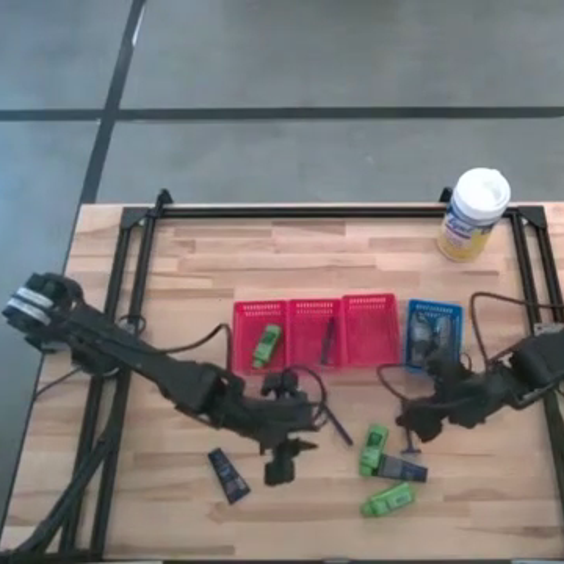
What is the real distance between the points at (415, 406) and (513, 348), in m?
0.166
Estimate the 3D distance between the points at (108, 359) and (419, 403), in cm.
56.7
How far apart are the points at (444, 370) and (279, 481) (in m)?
0.304
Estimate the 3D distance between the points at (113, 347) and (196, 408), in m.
0.140
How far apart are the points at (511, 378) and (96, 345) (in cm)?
56.7
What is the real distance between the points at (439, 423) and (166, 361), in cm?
41.6
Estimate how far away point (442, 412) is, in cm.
80.2
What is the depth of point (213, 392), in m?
0.717
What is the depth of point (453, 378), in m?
0.784
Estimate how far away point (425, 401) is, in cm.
76.6
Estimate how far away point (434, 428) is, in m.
0.752
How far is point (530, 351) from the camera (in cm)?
69.7
